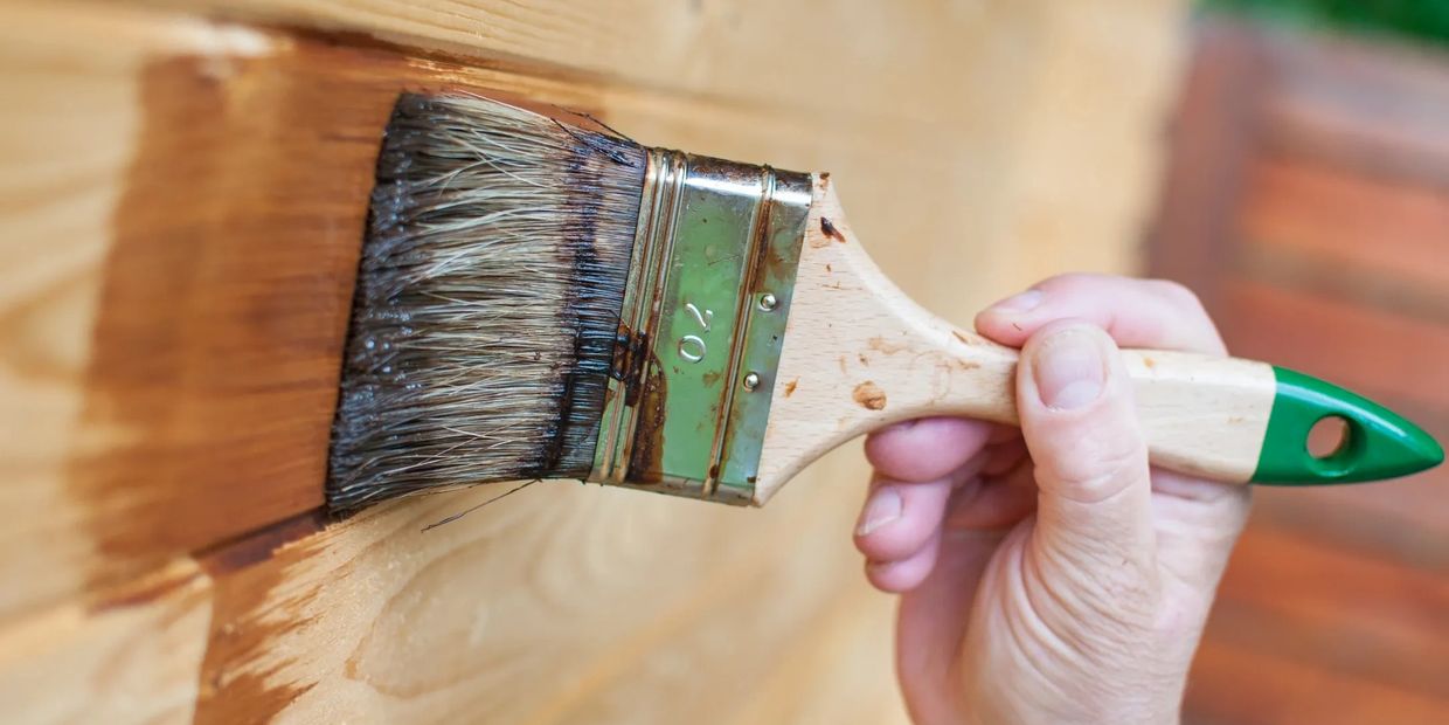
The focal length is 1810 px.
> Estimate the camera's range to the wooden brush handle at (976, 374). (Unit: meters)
0.403 m.
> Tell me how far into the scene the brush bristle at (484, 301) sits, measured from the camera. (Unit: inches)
14.0 in.
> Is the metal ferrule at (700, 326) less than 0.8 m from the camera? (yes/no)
Yes.
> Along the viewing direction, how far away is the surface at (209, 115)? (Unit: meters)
0.303 m.
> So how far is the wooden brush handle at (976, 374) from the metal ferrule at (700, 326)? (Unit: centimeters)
6.9 cm.
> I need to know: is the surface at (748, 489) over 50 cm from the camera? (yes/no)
No.
